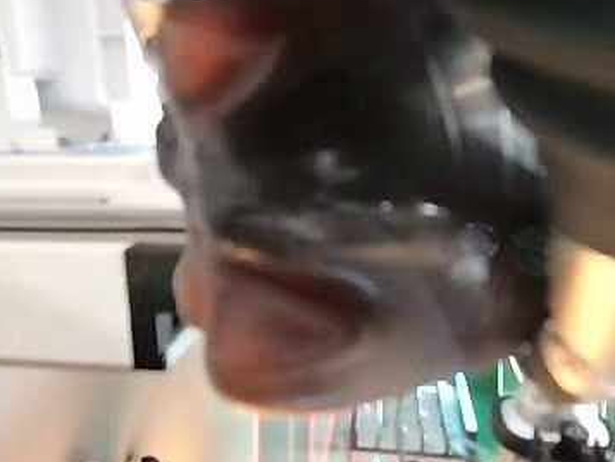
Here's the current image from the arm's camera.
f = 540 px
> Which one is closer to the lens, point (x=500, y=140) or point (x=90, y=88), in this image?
point (x=500, y=140)
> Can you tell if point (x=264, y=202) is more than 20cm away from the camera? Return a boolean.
False
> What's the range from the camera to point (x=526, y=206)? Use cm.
9.5
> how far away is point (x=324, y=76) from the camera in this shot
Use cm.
9.1
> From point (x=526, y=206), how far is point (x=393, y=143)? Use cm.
2.7
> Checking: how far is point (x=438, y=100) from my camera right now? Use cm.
9.2
